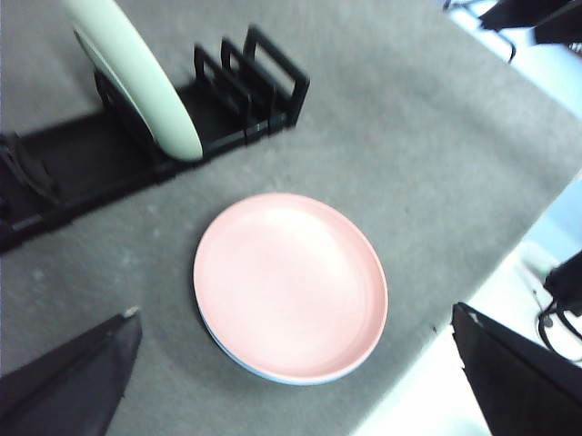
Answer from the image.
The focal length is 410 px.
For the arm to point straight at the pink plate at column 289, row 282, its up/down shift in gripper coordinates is 15 cm down.
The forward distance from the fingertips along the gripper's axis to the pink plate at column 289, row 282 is 28 cm.
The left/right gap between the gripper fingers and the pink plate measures 1 cm to the left.
